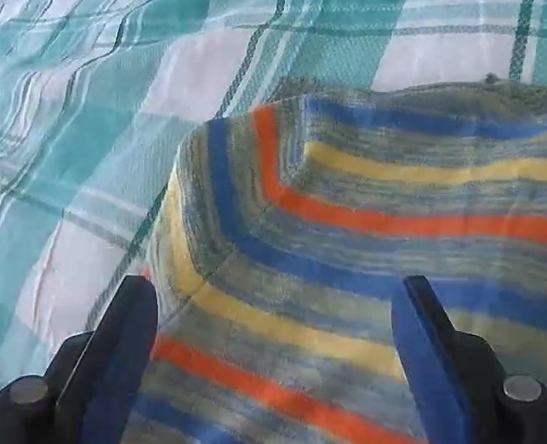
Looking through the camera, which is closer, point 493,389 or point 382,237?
point 493,389

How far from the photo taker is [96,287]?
291mm

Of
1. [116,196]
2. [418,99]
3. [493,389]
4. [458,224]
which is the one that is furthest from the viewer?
[116,196]

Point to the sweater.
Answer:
(392, 266)

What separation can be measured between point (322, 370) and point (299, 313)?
0.088 ft

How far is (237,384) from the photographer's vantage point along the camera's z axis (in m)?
0.201

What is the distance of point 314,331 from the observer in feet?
0.652

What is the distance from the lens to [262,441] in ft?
0.597

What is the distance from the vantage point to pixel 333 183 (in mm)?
233

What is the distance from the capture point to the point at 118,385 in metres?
0.089

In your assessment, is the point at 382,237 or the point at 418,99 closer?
the point at 382,237

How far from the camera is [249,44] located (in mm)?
338

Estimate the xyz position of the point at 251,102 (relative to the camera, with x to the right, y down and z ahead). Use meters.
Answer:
(-0.013, -0.072, 0.312)

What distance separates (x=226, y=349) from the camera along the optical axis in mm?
212

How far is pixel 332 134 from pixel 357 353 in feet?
0.353

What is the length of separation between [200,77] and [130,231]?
119 millimetres

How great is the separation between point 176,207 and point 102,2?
0.380 m

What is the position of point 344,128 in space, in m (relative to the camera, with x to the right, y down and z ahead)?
(0.034, -0.044, 0.244)
